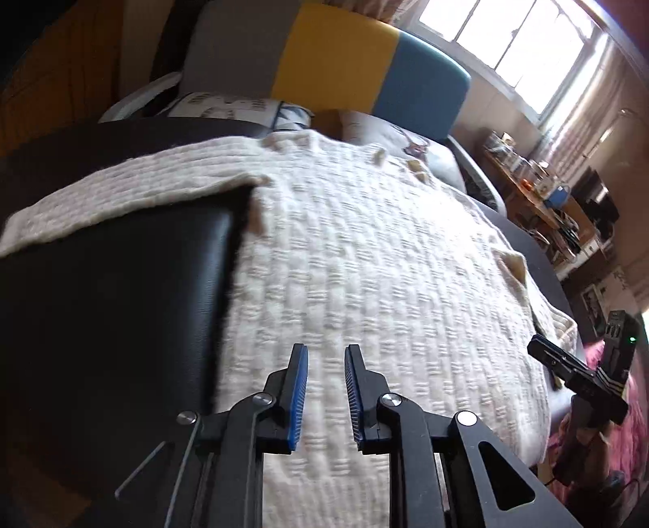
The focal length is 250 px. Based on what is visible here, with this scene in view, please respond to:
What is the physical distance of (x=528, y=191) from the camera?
3.172 ft

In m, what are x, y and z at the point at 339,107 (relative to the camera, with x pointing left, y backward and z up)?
(-0.060, -0.766, 0.664)

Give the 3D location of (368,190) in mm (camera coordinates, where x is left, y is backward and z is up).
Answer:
(-62, -322, 129)

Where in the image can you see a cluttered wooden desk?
[539,195]

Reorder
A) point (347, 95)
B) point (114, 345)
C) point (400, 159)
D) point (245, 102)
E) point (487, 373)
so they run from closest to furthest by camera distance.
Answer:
1. point (114, 345)
2. point (487, 373)
3. point (400, 159)
4. point (245, 102)
5. point (347, 95)

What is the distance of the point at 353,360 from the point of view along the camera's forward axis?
0.331 feet

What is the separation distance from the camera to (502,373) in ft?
0.72

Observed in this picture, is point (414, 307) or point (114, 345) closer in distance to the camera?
point (114, 345)

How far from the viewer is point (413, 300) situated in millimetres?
231

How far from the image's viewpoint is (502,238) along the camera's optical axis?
0.43m

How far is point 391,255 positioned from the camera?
25.6cm

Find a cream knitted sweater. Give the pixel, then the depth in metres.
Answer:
[365, 252], 0.244 metres

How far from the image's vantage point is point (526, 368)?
0.785 feet

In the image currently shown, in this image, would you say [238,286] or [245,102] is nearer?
[238,286]

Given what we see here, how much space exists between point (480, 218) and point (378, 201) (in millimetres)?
286

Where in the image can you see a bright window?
[506, 44]

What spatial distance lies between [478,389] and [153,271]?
314 mm

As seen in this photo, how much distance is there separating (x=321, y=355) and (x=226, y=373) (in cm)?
6.6

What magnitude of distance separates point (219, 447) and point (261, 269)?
14.8 cm

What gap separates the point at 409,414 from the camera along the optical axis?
0.07 metres
